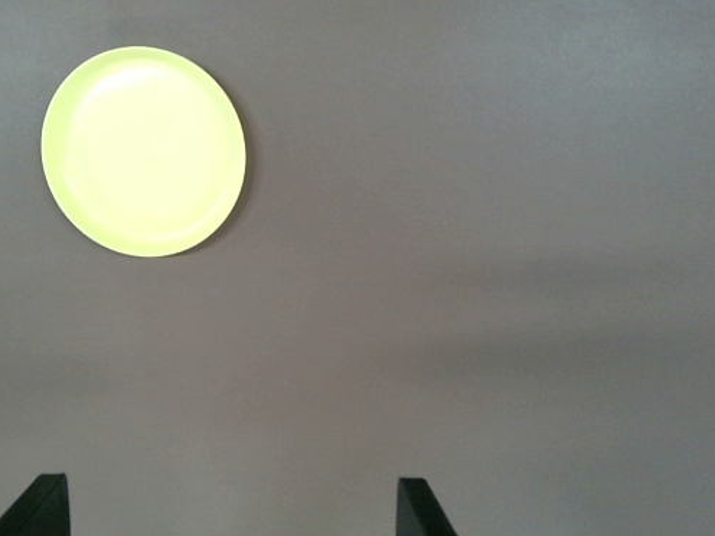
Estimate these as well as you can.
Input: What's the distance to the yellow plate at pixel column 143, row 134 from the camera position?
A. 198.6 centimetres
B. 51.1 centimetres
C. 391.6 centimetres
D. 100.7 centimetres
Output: B
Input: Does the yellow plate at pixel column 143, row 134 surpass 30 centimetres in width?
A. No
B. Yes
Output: A
